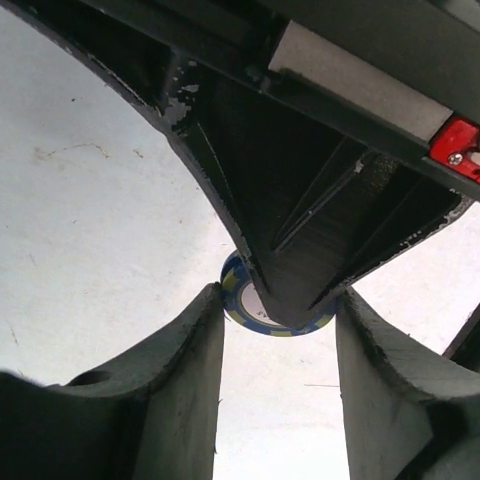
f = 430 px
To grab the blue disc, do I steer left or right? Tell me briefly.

The blue disc? left.

